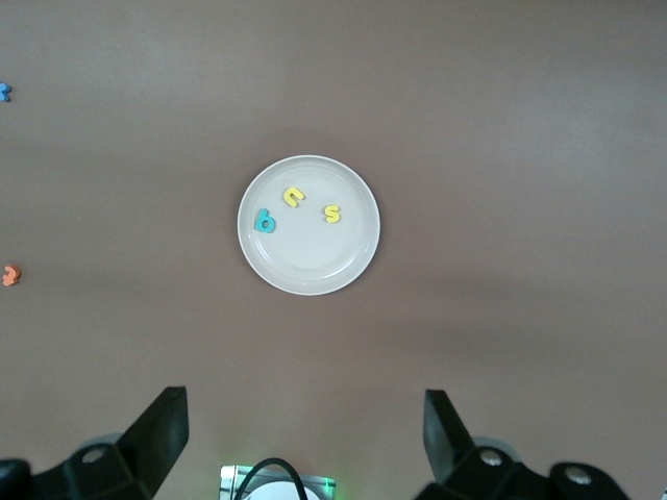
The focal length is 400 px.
The real width of the plate at 309,214 is roughly 20.1 cm.
The z-distance from the camera to the plate at 309,214 is 58.0 cm.
